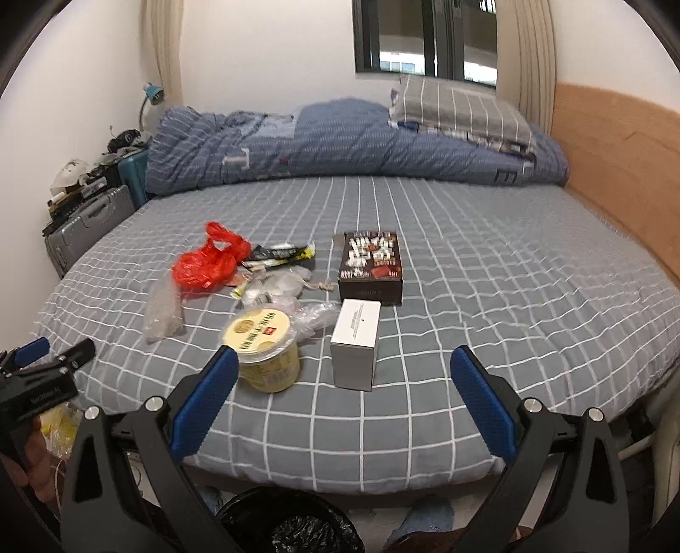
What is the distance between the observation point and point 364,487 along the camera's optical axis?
20.6cm

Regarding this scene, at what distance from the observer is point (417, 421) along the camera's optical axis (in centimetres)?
23.7

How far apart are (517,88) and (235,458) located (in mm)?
1802

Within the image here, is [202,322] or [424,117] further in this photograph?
[424,117]

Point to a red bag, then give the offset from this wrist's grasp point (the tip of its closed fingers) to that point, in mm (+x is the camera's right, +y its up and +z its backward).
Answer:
(204, 266), offset (-242, 62, -277)

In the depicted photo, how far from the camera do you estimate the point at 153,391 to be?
0.839ft

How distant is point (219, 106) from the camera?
3.424 feet

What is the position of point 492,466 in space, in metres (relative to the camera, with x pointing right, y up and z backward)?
(0.158, -0.198, -0.196)

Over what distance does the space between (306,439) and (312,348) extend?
114mm

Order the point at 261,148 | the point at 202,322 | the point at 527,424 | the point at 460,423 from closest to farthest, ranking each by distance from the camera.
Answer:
the point at 527,424, the point at 460,423, the point at 202,322, the point at 261,148

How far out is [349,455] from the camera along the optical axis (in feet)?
0.72

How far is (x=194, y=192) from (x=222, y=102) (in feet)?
1.81

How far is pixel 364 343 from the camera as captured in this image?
0.24m

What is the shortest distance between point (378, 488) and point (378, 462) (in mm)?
34

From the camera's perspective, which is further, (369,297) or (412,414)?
(369,297)

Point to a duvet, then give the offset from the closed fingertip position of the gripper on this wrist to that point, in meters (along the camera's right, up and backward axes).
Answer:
[340,145], offset (-0.018, 0.547, -0.769)

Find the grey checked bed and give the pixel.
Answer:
(468, 298)

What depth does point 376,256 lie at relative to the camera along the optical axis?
41.5 centimetres

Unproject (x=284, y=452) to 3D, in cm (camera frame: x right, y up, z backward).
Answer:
(-6.2, -17.3, -22.1)

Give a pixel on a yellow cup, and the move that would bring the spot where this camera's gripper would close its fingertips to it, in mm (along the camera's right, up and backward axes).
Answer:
(266, 349), offset (-75, -27, -104)

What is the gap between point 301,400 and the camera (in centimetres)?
26.1
